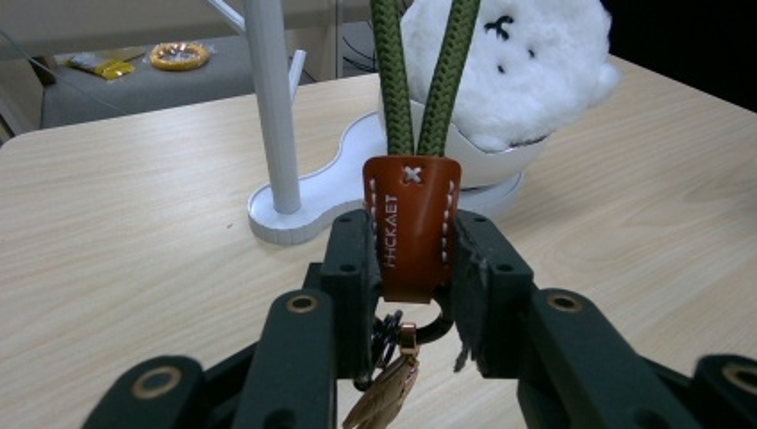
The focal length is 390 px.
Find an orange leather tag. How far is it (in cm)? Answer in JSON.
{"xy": [411, 183], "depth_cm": 9.6}
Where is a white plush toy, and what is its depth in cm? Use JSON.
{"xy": [540, 75], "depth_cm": 26.6}
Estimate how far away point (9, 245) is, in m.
0.261
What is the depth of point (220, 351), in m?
0.216
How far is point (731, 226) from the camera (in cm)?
32.8
